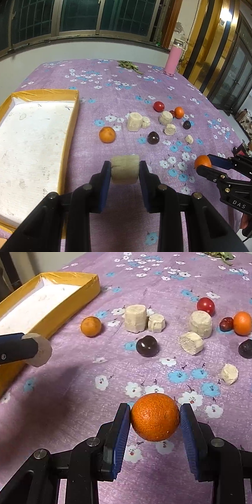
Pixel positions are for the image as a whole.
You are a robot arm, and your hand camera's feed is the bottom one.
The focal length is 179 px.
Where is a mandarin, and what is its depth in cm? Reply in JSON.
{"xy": [155, 417], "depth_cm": 10.8}
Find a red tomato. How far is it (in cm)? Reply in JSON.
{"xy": [206, 305], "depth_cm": 25.7}
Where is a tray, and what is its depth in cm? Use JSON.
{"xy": [76, 294], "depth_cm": 29.0}
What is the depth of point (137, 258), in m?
0.483
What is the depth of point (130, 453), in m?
0.154
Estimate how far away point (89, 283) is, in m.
0.309
